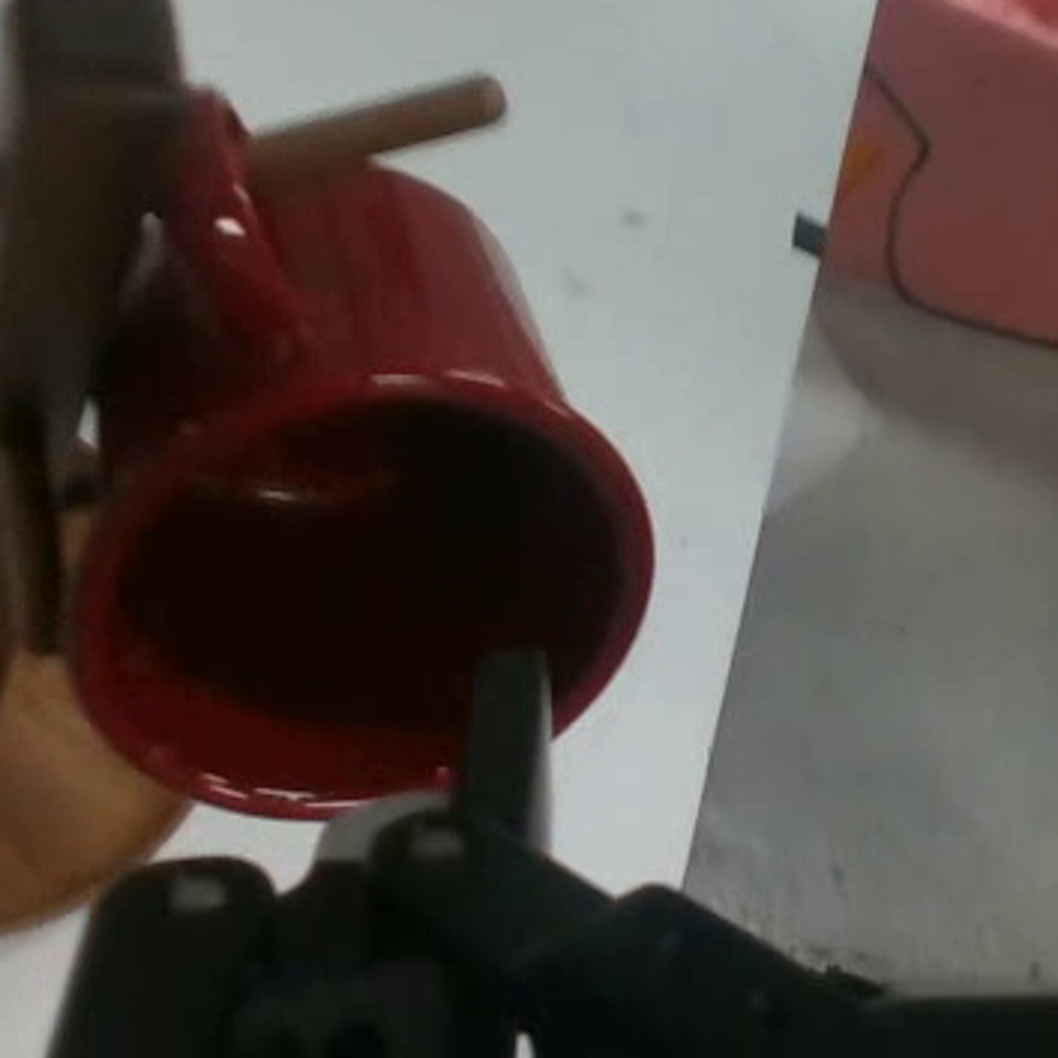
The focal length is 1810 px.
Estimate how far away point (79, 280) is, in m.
0.30
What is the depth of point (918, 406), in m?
1.40
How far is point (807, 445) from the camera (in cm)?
134.1
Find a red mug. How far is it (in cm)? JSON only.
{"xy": [361, 496], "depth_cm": 40.3}
